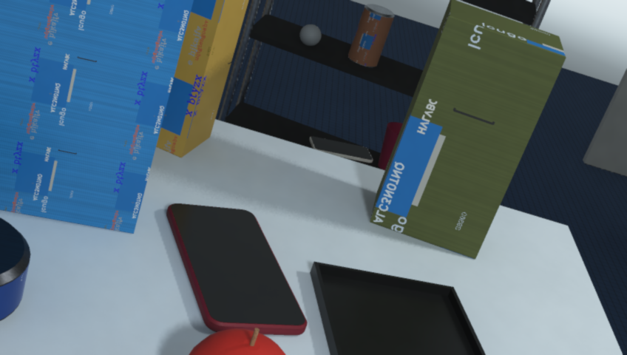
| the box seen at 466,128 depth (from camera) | 732 millimeters |
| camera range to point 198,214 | 686 millimeters |
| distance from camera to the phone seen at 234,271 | 634 millimeters |
